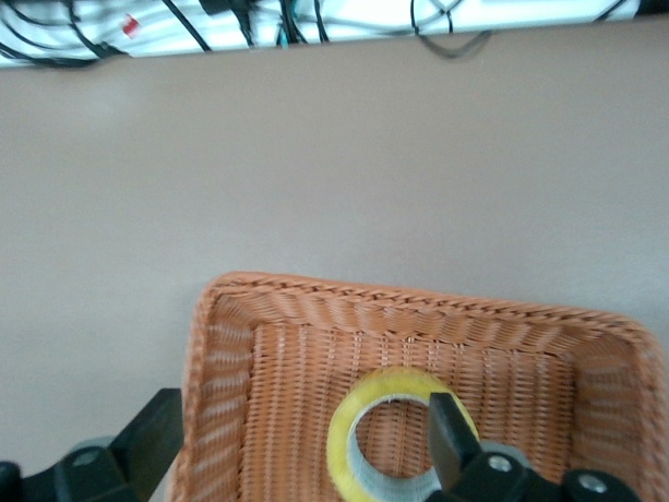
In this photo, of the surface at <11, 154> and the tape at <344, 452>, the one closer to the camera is the tape at <344, 452>.
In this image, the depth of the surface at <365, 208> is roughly 39.2 cm.
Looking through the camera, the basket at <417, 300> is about 31.8 cm away.
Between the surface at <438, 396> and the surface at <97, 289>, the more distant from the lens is the surface at <97, 289>.
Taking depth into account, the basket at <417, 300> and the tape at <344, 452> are 12.8 cm apart.
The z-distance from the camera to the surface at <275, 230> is 39.9 cm.
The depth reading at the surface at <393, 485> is 33.9 cm.
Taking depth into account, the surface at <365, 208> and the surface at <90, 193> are 27.9 cm apart.
